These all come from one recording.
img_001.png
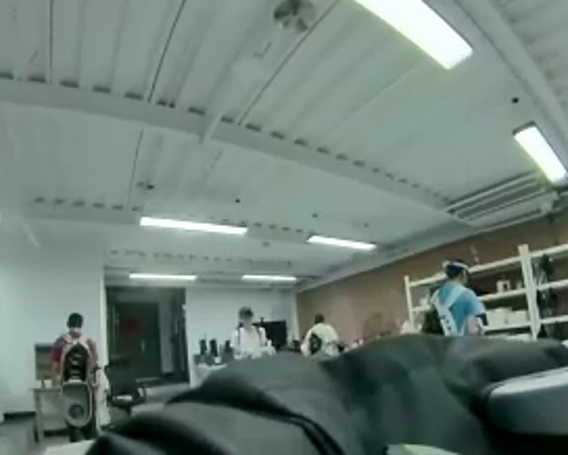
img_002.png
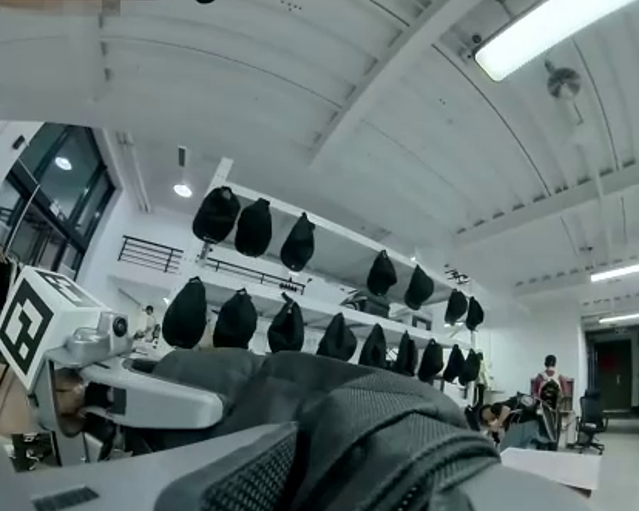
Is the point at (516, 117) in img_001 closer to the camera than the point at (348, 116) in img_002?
No.
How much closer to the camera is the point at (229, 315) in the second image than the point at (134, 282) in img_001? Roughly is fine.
4.2 metres.
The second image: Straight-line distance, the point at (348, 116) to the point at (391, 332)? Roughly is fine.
1.4 metres.
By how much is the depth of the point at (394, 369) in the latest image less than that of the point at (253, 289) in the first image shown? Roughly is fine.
4.1 metres.
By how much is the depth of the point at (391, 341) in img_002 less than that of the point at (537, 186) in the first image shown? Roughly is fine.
1.9 metres.
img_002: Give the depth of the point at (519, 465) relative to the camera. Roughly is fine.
0.8 metres.
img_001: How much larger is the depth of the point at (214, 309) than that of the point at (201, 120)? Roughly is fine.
2.6 metres.
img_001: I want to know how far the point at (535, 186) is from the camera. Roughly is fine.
3.2 metres.
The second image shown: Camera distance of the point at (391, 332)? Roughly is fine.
1.2 metres.
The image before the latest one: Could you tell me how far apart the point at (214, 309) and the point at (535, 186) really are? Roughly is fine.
5.1 metres.
